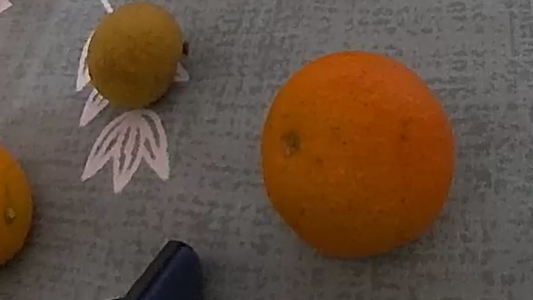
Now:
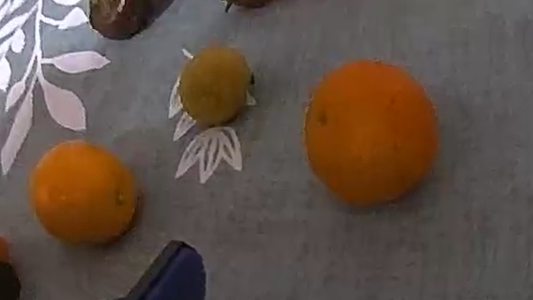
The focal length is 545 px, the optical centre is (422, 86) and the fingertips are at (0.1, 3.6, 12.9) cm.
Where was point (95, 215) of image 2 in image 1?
out of view
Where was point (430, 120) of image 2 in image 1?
[445, 158]
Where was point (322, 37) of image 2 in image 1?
out of view
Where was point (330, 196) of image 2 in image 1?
[292, 236]
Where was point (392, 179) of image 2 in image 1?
[389, 235]
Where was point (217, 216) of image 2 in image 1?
[135, 245]
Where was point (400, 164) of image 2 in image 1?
[402, 218]
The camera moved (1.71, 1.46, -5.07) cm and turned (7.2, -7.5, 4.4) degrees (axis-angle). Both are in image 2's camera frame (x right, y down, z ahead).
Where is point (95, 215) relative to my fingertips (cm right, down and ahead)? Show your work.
Match in image 1: out of view, so can't triangulate
Depth by eye ≈ 15.2 cm
Right of the camera ≈ -10.7 cm
Down from the camera ≈ 4.2 cm
Offset = (right, down, depth) − fingertips = (-10.7, 4.2, 15.2) − (0.1, 3.6, 12.9) = (-10.8, 0.6, 2.3) cm
Between the fingers? no
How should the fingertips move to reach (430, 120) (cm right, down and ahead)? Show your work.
Match in image 1: (445, 158)
Lens distortion: small
With the camera's turn undone = (445, 158) rotated by (-7.2, 7.5, -4.4) degrees = (527, 226)
Parallax in y = 226 − 120 = 106 px
Pixels from centre = 226 − 86 = 140 px
Depth = (focal length × move down − pixels from centre × move ahead) / parallax = (545 × 1.46 − 140 × (-5.07)) / 106 = (795.7 − (-709.8)) / 106 = 1505.5 / 106 = 14.2 cm
Right of the camera = (x − centre x) × depth / focal length = (430 − 422) × 14.2 / 545 = 0.2 cm
Down from the camera = (y − centre y) × depth / focal length = (120 − 86) × 14.2 / 545 = 0.9 cm
Offset = (right, down, depth) − fingertips = (0.2, 0.9, 14.2) − (0.1, 3.6, 12.9) = (0.1, -2.7, 1.3) cm
Between the fingers? no
